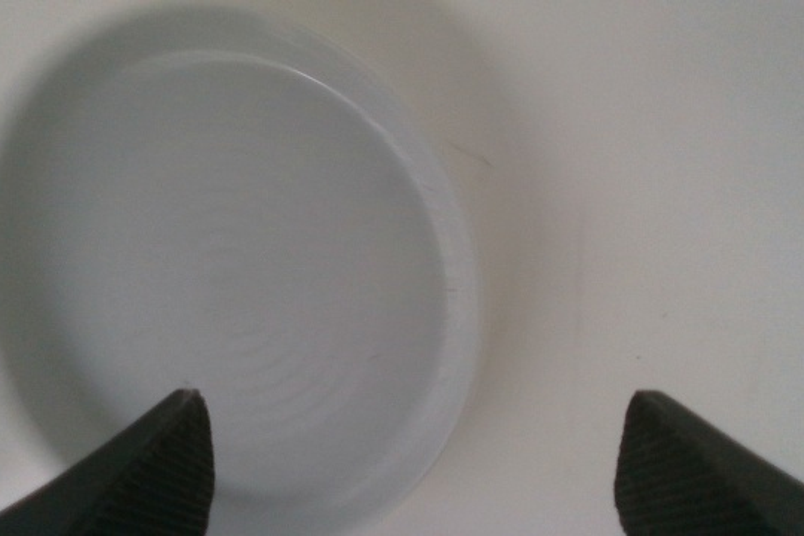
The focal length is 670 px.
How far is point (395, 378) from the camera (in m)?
0.226
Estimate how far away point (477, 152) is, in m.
0.212
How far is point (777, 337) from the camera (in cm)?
19.9
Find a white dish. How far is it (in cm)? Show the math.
Location: (230, 253)
Endpoints: (1, 154), (468, 385)
Size in pixels = √((468 - 1)² + (385 - 154)²) = 521 px
Physical size ≈ 18.9 cm
Depth = focal length × physical size / size in pixels = 670 × 18.9 / 521 = 24.3 cm
